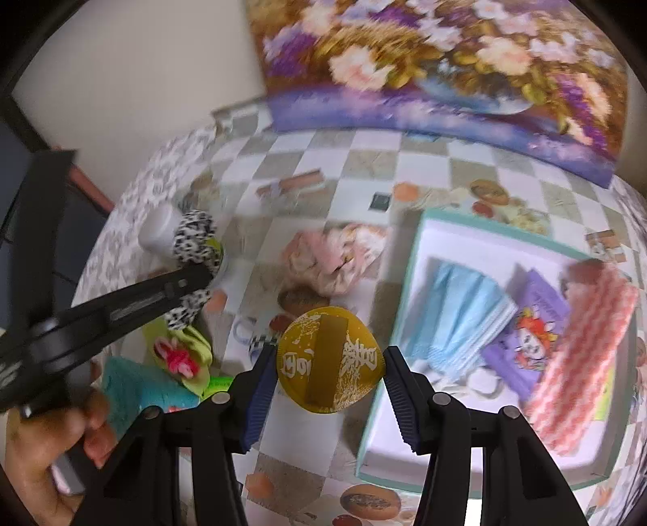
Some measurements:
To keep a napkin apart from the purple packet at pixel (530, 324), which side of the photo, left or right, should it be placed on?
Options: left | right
left
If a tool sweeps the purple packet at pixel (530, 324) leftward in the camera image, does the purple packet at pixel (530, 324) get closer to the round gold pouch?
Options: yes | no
yes
